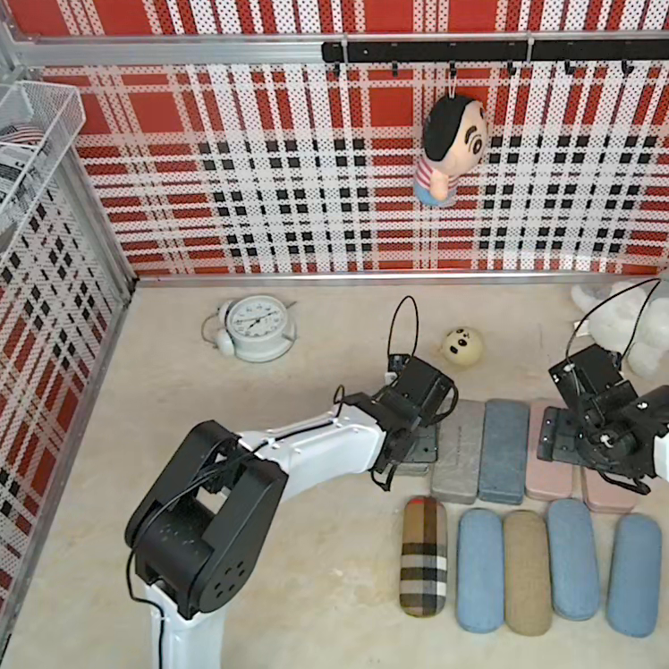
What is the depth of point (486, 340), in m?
1.145
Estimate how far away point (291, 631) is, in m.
0.846
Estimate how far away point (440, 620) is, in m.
0.840
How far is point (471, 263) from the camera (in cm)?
128.3
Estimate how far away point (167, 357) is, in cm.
111.3
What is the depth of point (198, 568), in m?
0.499
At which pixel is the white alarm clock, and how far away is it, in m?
(253, 328), 1.109 m
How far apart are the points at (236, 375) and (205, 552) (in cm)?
62.7
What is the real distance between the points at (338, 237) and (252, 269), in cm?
18.7
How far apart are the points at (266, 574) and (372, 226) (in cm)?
63.5
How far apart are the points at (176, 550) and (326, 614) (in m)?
0.406
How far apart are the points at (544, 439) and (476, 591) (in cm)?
21.3
